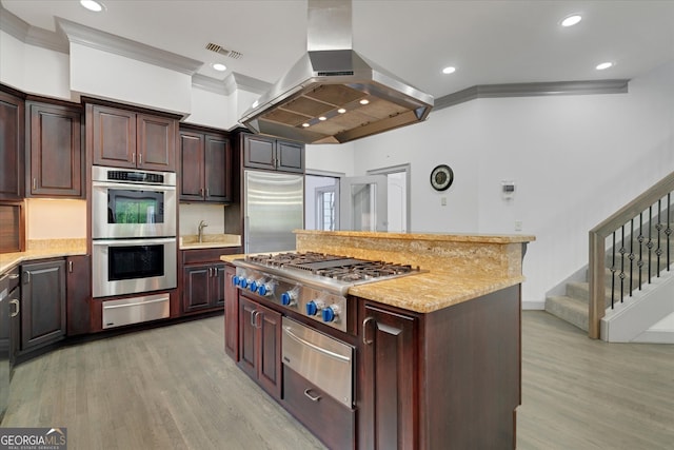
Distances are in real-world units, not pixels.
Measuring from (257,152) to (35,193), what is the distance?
229 centimetres

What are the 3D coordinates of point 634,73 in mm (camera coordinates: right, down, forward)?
(3676, -1874, 3783)

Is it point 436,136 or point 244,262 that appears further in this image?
point 436,136

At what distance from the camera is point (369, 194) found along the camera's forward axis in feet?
17.7

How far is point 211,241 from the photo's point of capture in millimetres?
4332

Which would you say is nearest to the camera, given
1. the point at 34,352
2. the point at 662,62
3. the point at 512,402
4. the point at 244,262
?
the point at 512,402

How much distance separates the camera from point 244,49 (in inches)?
128

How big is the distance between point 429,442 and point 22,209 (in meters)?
4.10

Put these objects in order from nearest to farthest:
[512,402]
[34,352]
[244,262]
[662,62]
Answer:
1. [512,402]
2. [244,262]
3. [34,352]
4. [662,62]

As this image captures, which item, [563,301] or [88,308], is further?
[563,301]

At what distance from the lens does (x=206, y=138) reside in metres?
4.03

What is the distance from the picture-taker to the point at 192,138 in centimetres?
391

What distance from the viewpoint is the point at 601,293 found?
303cm

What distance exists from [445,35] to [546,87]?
2019mm

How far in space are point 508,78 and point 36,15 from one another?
16.4ft

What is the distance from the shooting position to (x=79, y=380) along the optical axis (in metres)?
2.31

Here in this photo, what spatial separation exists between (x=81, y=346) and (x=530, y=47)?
548cm

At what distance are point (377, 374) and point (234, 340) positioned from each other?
1550 mm

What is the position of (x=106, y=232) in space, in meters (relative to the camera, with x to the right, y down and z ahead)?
(-2.35, 0.08, 3.13)

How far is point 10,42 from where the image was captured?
2.77 metres

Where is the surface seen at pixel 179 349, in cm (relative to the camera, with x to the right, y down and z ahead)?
(-149, 118, 290)

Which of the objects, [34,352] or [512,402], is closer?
[512,402]

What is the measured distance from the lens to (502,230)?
4.16m
